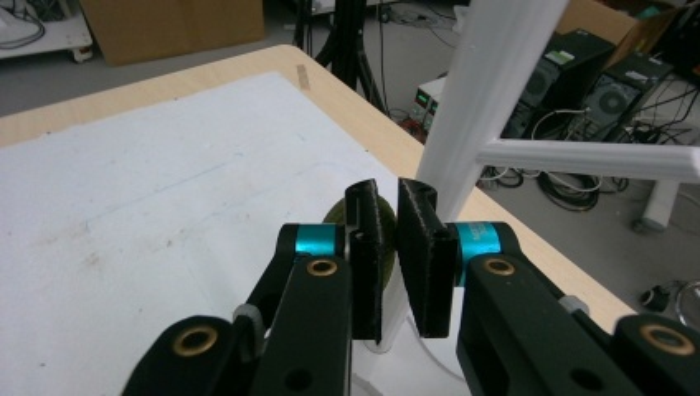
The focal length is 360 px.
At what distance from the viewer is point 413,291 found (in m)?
0.09

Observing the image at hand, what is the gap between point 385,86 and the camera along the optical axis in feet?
5.65

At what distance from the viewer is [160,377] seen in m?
0.05

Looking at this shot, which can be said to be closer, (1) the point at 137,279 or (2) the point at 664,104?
(1) the point at 137,279

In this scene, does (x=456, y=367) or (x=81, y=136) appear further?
(x=81, y=136)

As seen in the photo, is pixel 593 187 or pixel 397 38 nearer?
pixel 593 187

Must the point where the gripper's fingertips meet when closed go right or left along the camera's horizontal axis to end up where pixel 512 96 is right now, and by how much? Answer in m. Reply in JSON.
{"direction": "right", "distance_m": 0.034}

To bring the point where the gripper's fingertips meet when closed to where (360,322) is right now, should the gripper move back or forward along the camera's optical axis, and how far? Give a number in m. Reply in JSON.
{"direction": "back", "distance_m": 0.034}

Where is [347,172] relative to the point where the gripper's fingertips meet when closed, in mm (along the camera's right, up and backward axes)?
(-11, 32, -253)

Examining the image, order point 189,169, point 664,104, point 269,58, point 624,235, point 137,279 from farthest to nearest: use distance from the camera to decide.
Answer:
point 664,104 → point 624,235 → point 269,58 → point 189,169 → point 137,279

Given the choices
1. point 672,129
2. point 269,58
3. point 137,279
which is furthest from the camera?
point 672,129

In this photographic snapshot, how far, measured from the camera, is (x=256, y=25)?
1781 mm

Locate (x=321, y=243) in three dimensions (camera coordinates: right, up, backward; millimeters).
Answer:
(-7, -11, -83)

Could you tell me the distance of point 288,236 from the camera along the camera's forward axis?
85mm

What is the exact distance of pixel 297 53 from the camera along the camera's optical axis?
55.1 cm

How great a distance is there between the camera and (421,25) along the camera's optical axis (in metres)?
2.22

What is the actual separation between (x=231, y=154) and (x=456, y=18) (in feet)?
7.77

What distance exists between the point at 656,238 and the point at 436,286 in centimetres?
155.3

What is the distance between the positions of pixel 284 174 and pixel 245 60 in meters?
0.26

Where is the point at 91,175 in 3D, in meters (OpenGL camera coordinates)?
(-0.241, 0.020, -0.333)

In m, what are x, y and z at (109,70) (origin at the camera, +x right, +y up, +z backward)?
(-1.079, 0.573, -1.601)

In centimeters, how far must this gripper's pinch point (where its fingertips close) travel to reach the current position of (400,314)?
10.1

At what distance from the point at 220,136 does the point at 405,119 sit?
3.976 feet

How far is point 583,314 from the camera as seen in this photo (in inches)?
2.52

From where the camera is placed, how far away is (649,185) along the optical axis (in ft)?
4.61

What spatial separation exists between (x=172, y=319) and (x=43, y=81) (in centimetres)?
179.8

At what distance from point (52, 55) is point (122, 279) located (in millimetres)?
1950
